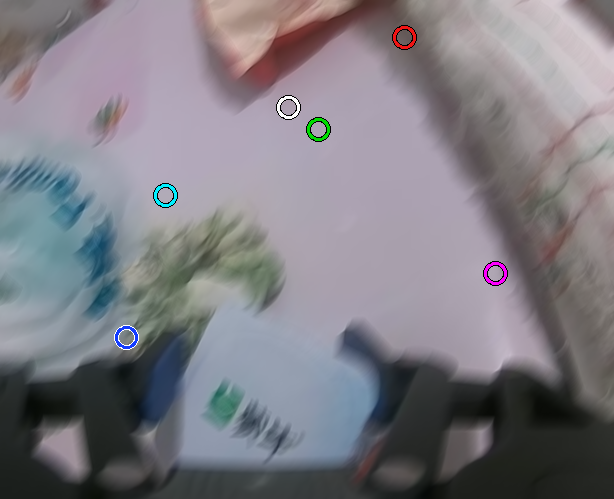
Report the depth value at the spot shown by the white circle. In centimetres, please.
26.9 centimetres.
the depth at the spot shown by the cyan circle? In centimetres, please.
28.9 centimetres.
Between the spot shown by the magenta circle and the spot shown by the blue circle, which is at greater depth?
The spot shown by the blue circle.
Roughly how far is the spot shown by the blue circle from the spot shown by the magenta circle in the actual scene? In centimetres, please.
18.6 centimetres.
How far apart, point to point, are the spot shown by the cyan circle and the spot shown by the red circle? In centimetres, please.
17.7 centimetres.
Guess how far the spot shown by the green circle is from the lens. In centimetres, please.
24.9 centimetres.
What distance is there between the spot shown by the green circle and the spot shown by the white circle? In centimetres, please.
3.3 centimetres.
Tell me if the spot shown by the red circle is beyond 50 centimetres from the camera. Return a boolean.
False
